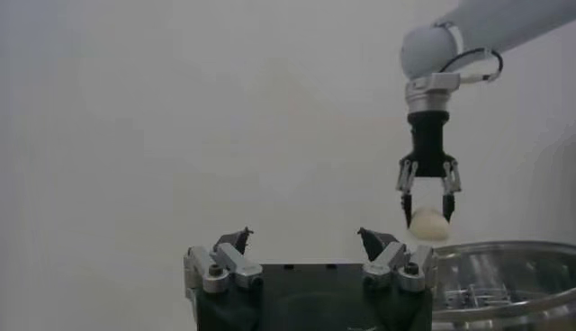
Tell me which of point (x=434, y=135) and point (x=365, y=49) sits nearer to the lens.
The closer one is point (x=434, y=135).
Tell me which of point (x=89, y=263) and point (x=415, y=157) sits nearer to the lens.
The closer one is point (x=415, y=157).
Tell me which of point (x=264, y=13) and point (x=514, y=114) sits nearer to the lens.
The closer one is point (x=264, y=13).
